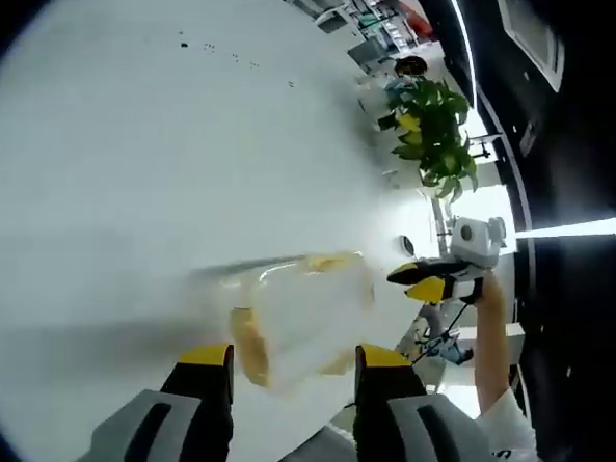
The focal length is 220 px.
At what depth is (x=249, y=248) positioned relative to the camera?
22.2 centimetres

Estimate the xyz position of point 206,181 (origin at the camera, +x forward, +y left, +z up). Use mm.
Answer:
(194, 98, 50)

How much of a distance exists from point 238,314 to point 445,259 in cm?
30.0

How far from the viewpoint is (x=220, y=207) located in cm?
20.3

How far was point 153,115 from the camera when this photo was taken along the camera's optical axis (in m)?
0.151

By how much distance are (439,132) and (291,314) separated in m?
0.514

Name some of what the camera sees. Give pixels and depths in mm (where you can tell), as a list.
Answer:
- tabletop (123, 174): 129 mm
- yellow latch (246, 345): 183 mm
- potted plant (433, 128): 431 mm
- clear container (302, 318)

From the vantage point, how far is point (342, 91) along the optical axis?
0.515m

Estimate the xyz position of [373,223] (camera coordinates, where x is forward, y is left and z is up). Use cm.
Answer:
(47.8, -14.7, 1.7)

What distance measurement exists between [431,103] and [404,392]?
588mm

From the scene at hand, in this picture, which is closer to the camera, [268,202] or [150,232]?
[150,232]

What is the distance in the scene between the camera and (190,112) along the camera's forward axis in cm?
18.4

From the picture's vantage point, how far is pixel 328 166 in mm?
373

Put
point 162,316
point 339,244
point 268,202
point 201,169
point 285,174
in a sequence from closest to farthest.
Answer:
point 162,316
point 201,169
point 268,202
point 285,174
point 339,244

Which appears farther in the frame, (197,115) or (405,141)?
(405,141)

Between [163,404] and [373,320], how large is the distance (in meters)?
0.435

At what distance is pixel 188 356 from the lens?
0.076 m

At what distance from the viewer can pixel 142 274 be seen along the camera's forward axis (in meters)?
0.135
